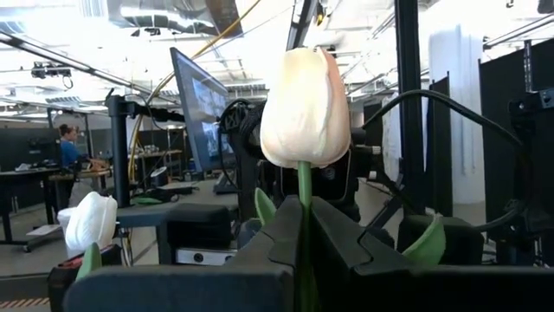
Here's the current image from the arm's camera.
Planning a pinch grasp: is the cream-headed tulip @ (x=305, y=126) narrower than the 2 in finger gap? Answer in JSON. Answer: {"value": true}
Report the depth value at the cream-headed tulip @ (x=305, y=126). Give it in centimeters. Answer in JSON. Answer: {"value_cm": 9.3}
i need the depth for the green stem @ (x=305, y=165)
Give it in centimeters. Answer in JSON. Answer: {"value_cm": 10.0}
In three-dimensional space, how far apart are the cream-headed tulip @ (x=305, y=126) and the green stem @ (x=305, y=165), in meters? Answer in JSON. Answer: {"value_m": 0.015}
